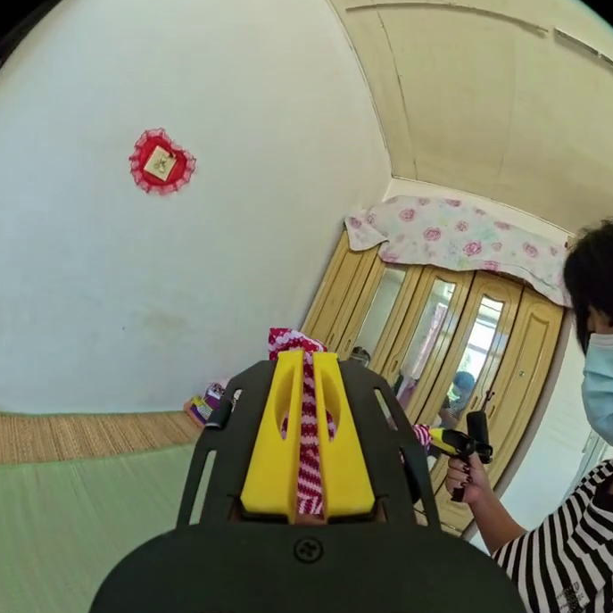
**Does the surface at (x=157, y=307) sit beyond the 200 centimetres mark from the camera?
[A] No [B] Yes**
A

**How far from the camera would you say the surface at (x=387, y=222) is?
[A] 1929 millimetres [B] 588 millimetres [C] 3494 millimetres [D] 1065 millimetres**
A

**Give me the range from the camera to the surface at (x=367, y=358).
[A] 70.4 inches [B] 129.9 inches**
A

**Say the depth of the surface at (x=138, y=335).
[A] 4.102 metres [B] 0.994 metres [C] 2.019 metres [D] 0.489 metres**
B

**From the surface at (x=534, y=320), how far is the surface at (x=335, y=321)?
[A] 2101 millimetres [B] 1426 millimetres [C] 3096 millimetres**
B

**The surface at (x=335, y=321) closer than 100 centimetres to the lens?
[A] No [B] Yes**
A

